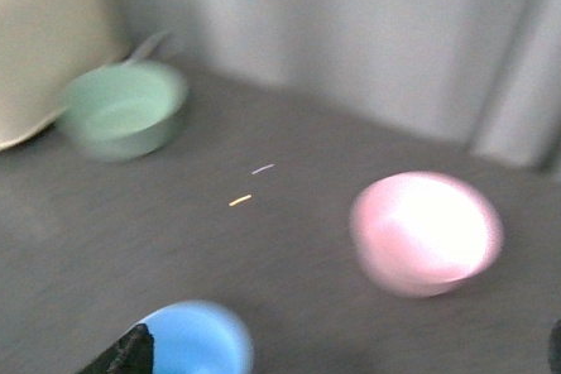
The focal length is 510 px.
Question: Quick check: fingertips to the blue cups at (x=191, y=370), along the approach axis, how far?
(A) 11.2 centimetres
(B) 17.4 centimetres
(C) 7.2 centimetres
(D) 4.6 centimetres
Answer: B

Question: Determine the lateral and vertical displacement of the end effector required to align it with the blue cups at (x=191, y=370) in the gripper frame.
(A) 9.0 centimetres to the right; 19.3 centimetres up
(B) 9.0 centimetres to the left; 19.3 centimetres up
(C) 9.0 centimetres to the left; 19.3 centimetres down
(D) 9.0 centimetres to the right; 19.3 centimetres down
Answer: C

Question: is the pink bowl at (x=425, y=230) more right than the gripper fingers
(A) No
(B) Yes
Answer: B

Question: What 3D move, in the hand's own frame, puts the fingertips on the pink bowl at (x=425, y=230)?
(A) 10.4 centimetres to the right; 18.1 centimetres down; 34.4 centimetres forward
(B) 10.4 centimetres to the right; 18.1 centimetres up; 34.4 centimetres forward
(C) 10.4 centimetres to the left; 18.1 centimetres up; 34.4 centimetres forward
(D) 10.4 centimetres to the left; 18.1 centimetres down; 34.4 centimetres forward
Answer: A

